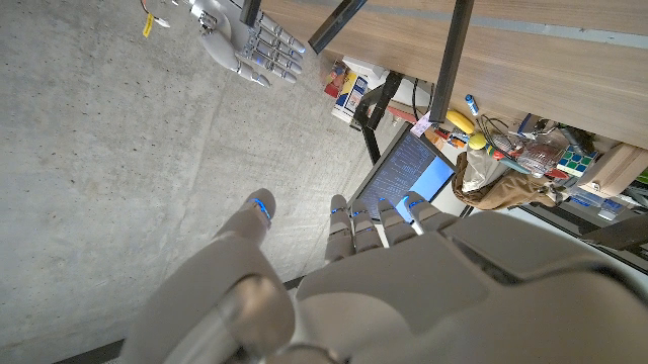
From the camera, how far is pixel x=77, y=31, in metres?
It's about 0.598m away.
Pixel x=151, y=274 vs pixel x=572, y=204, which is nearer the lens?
Pixel x=151, y=274 is the nearer one.
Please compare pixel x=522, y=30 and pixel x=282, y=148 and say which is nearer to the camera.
I'd say pixel x=522, y=30.
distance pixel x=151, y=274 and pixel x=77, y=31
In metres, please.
About 0.921m apart.
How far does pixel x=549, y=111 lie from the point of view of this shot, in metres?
I'd say 0.421m.
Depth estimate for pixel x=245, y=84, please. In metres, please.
Its depth is about 0.959m.
